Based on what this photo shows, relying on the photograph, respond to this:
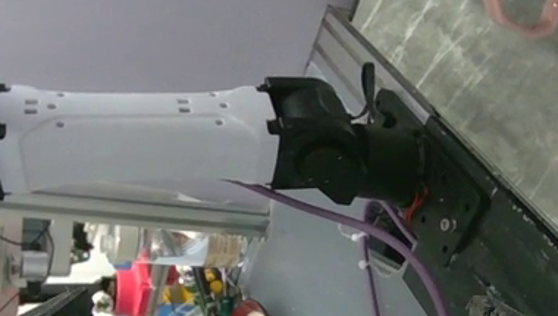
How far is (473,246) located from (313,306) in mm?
281

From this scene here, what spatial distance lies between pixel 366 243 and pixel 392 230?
1.68 inches

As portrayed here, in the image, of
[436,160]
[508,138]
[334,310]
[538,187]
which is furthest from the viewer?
[334,310]

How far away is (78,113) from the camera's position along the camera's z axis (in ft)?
1.47

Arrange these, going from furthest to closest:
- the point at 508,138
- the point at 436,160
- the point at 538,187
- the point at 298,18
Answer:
the point at 298,18 → the point at 436,160 → the point at 508,138 → the point at 538,187

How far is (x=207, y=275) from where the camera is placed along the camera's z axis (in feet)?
3.20

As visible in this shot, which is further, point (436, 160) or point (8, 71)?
point (8, 71)

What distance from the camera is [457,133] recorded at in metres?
0.53

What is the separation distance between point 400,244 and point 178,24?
37.8 centimetres

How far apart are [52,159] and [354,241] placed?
0.32 meters

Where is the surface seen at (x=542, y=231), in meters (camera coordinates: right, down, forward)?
(0.178, 0.050, 0.420)

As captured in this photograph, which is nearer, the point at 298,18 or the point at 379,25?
the point at 379,25

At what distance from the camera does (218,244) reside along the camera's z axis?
36.52 inches

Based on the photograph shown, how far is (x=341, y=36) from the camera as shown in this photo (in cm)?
74.9

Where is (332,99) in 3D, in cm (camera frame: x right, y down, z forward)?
(4.2, -4.5, 50.9)

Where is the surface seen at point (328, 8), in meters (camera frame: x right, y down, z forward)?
(0.060, -0.179, 0.791)

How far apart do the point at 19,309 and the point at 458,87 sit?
2.336ft

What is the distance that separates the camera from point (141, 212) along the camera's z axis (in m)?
0.83

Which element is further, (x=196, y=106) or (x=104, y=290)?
(x=104, y=290)

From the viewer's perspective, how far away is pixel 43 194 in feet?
2.61

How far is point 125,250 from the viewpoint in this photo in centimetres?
88.0

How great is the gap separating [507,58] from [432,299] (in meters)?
0.20

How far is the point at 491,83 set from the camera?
49.3 cm
